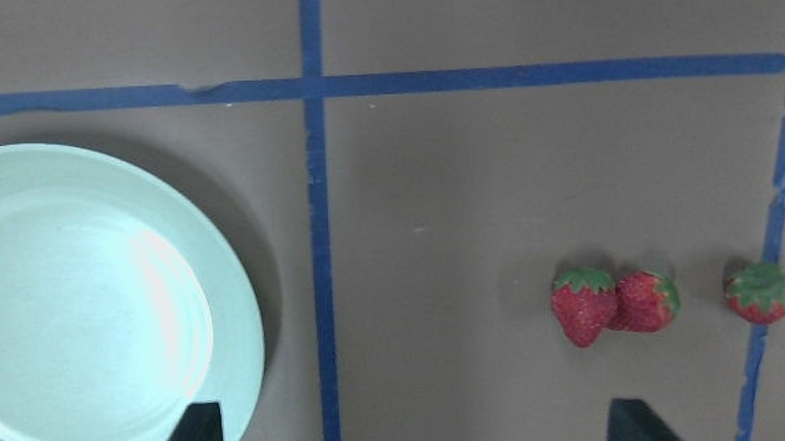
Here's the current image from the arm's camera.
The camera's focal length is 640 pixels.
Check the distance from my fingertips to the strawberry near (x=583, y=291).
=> About 18.4 centimeters straight-line.
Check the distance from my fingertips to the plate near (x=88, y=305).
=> About 22.5 centimeters straight-line.
